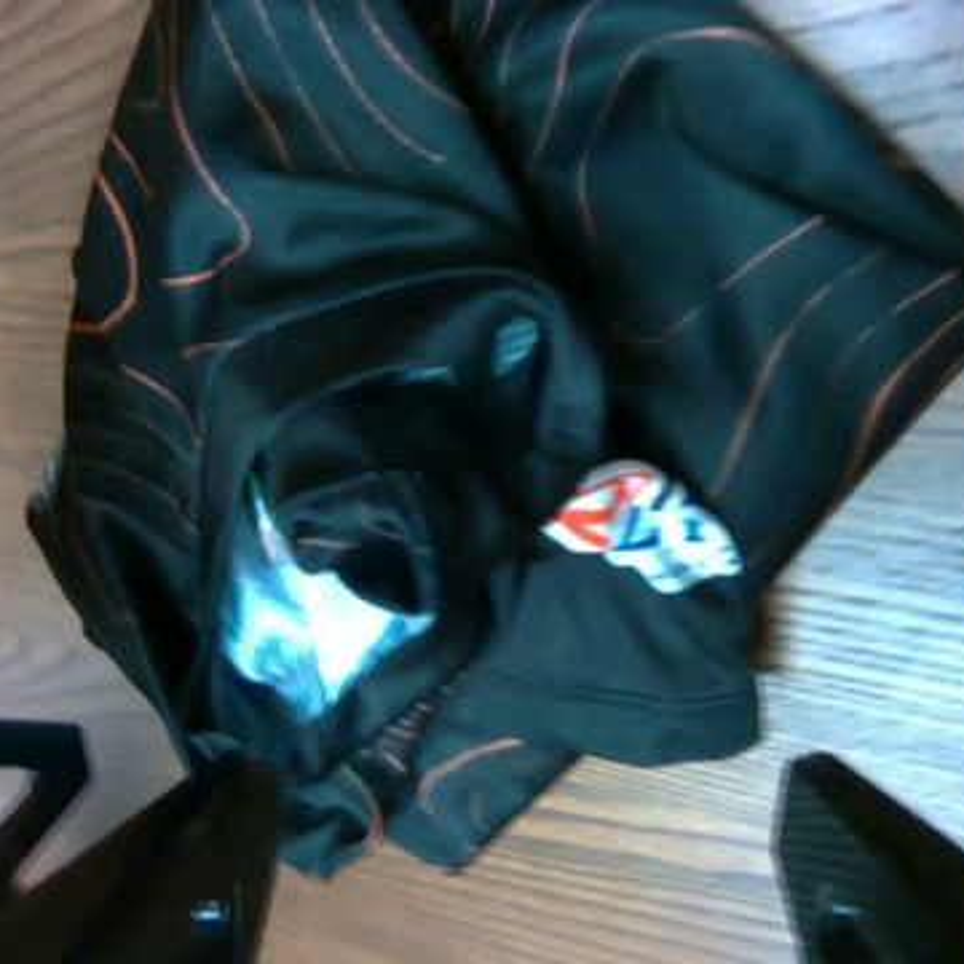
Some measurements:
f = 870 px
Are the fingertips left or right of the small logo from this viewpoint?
Left.
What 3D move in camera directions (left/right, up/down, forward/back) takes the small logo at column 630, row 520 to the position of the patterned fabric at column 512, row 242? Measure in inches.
Left by 1 in; up by 2 in; back by 0 in.
